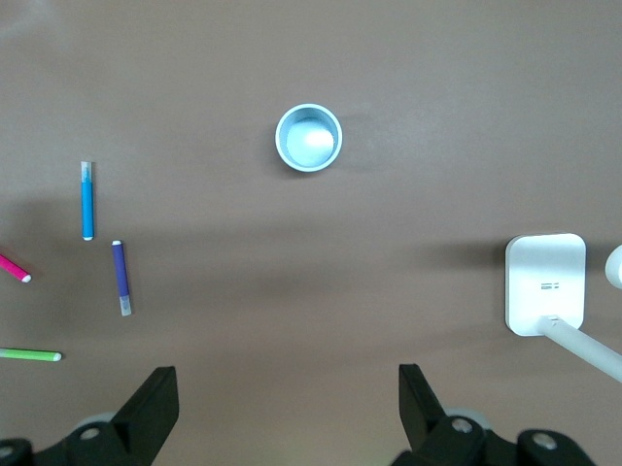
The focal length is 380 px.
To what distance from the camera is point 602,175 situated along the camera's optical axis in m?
0.590

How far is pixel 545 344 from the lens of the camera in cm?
63.9

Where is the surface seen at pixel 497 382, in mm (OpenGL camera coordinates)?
(322, -261, -654)

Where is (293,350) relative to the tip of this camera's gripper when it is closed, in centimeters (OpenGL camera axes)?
(-2.3, -14.6, -49.8)

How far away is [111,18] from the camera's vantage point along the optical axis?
0.586 metres

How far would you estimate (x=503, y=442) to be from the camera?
104 millimetres

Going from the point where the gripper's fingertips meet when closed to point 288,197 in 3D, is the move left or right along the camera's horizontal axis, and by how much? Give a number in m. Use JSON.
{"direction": "left", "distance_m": 0.031}

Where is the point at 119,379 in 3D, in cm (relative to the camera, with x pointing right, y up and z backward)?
(-35.8, -26.7, -68.7)

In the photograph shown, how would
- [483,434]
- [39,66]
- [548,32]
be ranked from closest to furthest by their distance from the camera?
[483,434]
[548,32]
[39,66]

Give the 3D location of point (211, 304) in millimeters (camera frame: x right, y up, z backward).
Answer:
(-178, -122, -655)

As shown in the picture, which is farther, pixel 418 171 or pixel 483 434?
pixel 418 171

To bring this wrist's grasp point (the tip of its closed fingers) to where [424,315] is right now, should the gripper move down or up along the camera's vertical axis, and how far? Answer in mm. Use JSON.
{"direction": "down", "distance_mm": 78}

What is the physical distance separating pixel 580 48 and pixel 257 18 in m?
0.493

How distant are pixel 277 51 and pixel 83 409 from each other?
731 mm

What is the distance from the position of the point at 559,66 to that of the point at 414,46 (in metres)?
0.222

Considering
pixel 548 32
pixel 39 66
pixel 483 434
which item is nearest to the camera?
pixel 483 434

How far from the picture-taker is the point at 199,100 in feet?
1.971

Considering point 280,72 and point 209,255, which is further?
point 209,255

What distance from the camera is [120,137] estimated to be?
24.22 inches

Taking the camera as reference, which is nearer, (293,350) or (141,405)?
(141,405)

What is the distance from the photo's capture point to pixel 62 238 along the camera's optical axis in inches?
25.50

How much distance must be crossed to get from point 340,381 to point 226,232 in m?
0.330

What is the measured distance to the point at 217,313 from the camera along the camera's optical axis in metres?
0.657

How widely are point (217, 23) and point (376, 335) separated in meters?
0.570

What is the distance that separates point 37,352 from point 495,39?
93.7cm

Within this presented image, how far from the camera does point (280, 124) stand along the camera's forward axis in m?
0.508

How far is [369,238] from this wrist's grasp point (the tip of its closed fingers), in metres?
0.475
